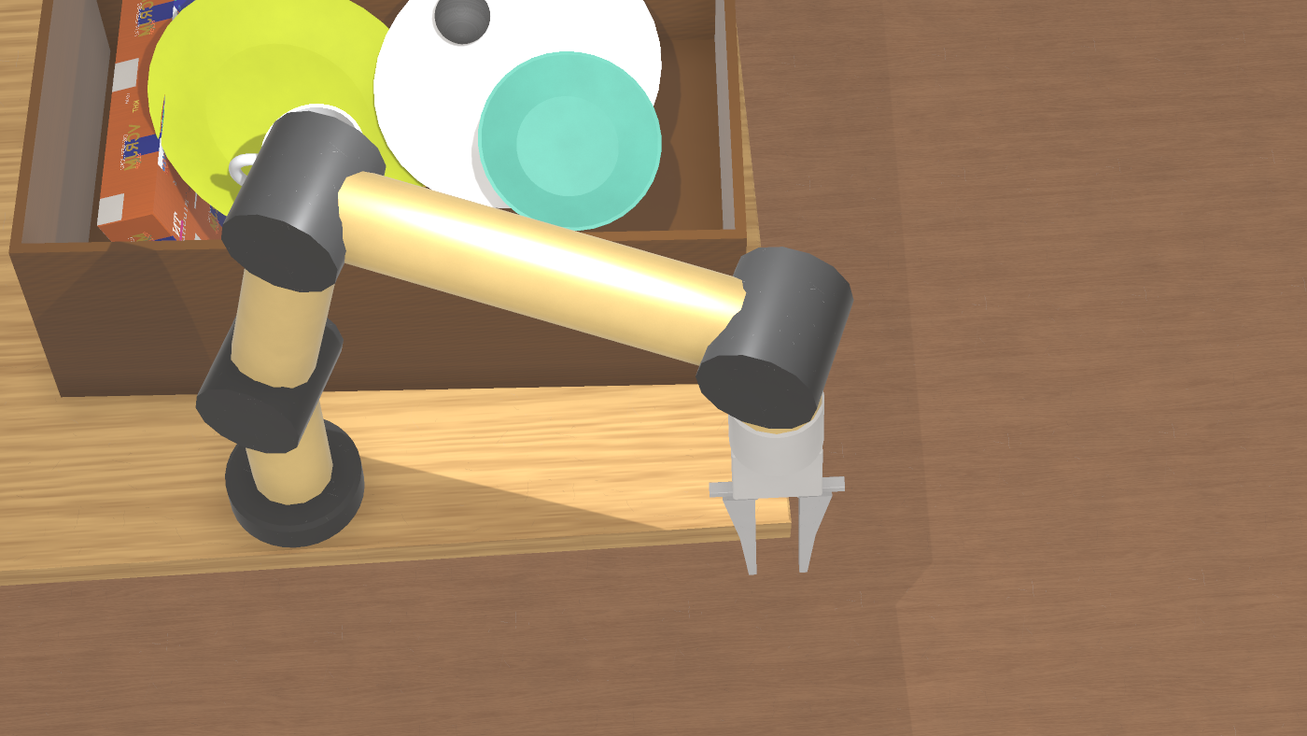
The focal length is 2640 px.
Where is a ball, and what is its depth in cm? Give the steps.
Location: (462, 20)
Edge pixels: (435, 21), (489, 21)
Size in pixels = 489 − 435 = 54 px
Physical size ≈ 4.7 cm
Distance from the camera = focal length × physical size / size in pixels = 2640 × 4.7 / 54 = 229.8 cm
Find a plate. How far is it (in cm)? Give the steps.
Location: (569, 140)
Edge pixels: (482, 113), (658, 164)
Size in pixels = √((658 − 482)² + (164 − 113)²) = 183 px
Physical size ≈ 15.6 cm
Distance from the camera = focal length × physical size / size in pixels = 2640 × 15.6 / 183 = 225.0 cm
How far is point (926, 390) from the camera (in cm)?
342.6
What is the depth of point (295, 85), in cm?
231.2
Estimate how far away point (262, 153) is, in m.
1.879
